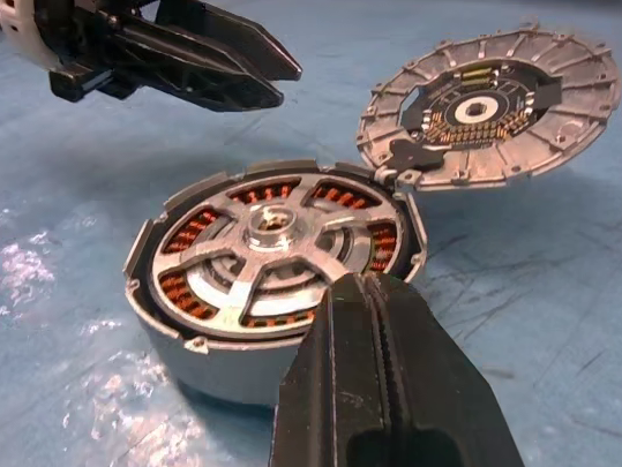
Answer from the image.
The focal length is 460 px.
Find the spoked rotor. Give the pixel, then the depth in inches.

(267, 238), 5.7 inches

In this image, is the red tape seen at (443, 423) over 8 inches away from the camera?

No red tape in view, so I can't say.

